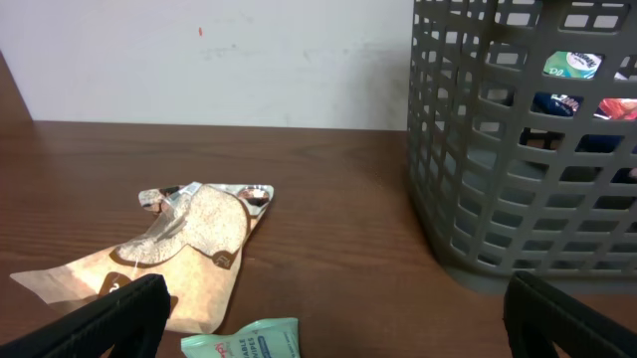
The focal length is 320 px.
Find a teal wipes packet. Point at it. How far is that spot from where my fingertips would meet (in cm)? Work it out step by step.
Where the fingertips would meet: pixel (317, 294), depth ≈ 9.5 cm
Teal wipes packet: pixel (266, 339), depth ≈ 22.6 cm
Ahead = object depth − fingertip depth = 22.6 − 9.5 = 13.1 cm
Right of the fingertips ≈ -3.7 cm
Down from the fingertips ≈ 7.9 cm
Distance = √(ahead² + right² + down²) = √(13.1² + (-3.7)² + 7.9²) = 15.7 cm
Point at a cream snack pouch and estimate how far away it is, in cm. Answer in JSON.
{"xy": [186, 250], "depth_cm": 30.9}
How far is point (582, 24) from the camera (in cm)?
42.0
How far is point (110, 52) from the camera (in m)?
0.55
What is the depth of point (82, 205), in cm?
40.1
